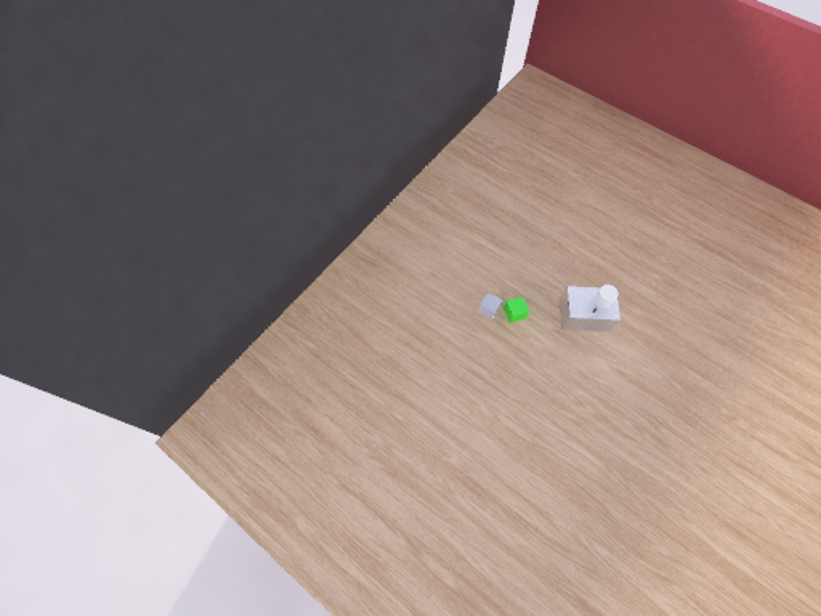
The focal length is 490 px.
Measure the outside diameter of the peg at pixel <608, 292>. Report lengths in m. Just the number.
0.031
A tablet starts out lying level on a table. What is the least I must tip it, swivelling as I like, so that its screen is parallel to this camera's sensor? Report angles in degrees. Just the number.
25
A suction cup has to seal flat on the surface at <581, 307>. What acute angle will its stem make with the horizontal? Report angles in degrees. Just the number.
90
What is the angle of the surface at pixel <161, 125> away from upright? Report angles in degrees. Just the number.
0
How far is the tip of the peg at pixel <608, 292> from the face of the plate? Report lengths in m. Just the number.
0.029
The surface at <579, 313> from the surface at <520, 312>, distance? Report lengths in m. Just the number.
0.100
